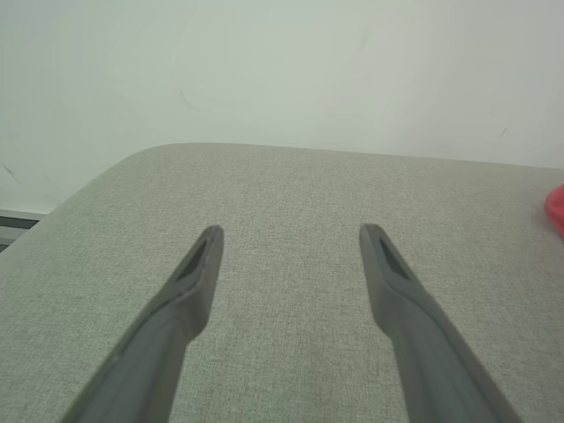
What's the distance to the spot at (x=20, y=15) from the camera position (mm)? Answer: about 620 millimeters
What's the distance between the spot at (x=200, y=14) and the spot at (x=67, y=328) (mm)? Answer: about 540 millimeters
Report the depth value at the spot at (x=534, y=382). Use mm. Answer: about 184 millimeters
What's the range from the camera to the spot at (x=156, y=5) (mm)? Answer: about 579 millimeters
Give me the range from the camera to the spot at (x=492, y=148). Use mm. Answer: about 610 millimeters
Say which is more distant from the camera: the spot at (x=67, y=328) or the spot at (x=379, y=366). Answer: the spot at (x=67, y=328)
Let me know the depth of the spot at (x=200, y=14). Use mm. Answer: about 575 millimeters
